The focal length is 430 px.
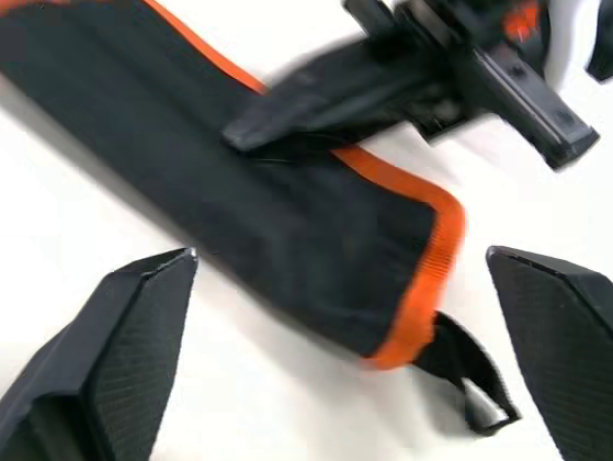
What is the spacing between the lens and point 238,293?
138mm

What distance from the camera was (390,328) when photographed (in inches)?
5.54

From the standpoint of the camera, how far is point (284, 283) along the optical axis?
139 mm

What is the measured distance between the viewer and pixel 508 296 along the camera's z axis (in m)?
0.093

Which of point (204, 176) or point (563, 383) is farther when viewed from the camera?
point (204, 176)

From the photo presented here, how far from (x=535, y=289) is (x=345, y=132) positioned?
0.094 m

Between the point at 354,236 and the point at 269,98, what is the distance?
0.058 m

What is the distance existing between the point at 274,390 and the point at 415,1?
133 mm

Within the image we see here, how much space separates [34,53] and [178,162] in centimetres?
6.7

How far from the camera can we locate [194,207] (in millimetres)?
142

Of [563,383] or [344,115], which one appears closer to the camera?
[563,383]

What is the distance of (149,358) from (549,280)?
72 mm

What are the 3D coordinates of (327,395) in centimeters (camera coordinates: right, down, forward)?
(0.6, 4.9, 13.1)

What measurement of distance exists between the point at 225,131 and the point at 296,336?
78mm

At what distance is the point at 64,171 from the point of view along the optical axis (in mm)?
138

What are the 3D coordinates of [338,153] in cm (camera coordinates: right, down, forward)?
(1.3, -3.2, 17.7)

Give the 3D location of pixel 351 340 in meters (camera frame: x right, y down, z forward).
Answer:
(0.014, 0.035, 0.139)

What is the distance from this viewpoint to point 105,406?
0.197 feet

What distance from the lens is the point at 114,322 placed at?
6.5 centimetres

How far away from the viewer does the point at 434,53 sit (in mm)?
146
